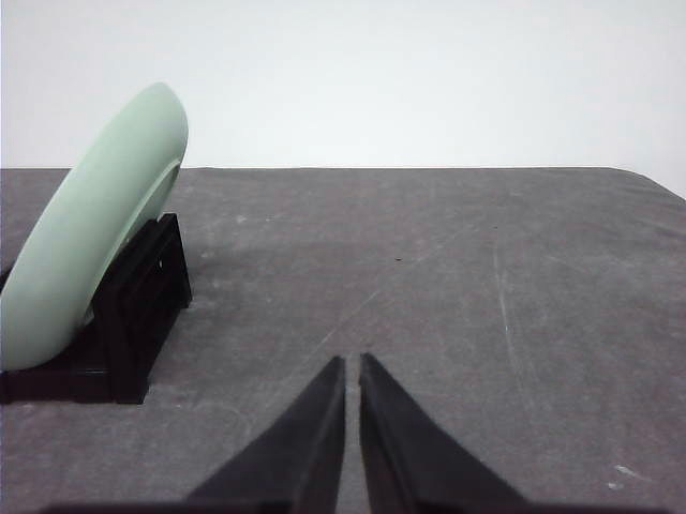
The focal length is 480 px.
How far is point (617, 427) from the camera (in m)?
0.28
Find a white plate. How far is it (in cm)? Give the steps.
Pixel: (118, 187)
Edge pixels: (49, 202), (118, 251)
Apparent size = √((118 − 49)² + (251 − 202)²) = 85 px
Real size ≈ 4.0 cm
Depth = focal length × real size ÷ apparent size = 480 × 4.0 ÷ 85 = 22.6 cm
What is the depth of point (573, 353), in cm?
34.1
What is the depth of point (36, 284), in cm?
22.5
